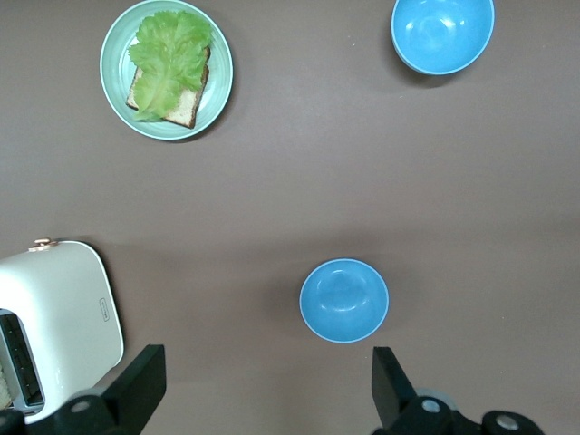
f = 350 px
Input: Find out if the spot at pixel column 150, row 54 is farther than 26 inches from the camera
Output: no
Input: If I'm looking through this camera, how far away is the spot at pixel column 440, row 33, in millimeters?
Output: 504 millimeters
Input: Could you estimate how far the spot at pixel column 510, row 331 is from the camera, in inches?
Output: 22.7 inches
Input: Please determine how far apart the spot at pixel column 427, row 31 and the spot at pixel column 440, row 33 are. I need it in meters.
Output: 0.020 meters
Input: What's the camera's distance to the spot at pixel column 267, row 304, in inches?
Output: 23.1 inches
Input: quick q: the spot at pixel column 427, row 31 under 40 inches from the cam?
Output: yes
